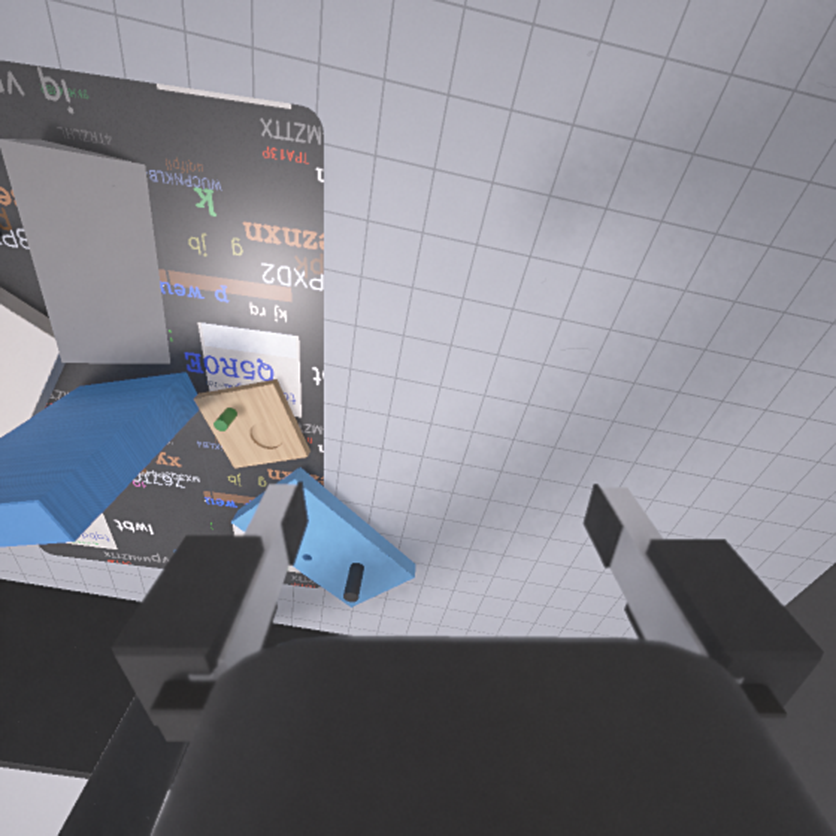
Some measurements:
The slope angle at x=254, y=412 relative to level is 0°.
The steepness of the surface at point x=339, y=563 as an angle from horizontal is 1°.
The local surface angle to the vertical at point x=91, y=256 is 65°.
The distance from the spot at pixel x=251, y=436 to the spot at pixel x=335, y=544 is 5.3 in.
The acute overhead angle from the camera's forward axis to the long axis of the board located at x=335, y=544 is 44°.
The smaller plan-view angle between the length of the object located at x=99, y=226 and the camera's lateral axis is 78°.
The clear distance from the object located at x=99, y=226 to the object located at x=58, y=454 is 0.3 in.
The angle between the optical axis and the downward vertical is 33°.
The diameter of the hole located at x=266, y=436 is 1.1 in.
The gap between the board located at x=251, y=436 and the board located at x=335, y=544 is 0.6 in.
